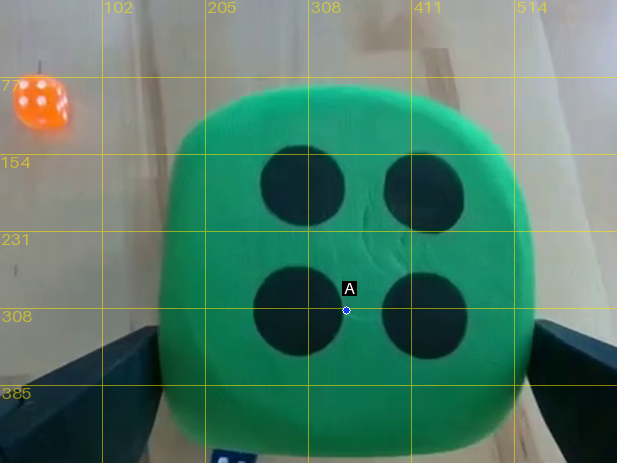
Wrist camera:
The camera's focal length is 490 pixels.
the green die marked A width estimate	7.5 cm
